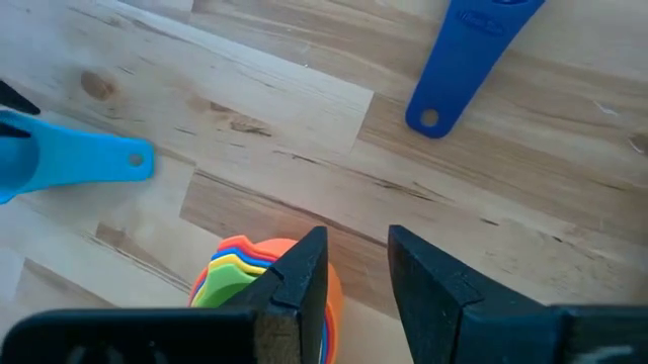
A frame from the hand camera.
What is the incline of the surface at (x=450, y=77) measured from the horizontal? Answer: 16 deg
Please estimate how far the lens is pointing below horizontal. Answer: 78 deg
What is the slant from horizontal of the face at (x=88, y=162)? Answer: 16 deg
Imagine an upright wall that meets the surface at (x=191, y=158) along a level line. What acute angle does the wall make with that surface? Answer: 90 deg
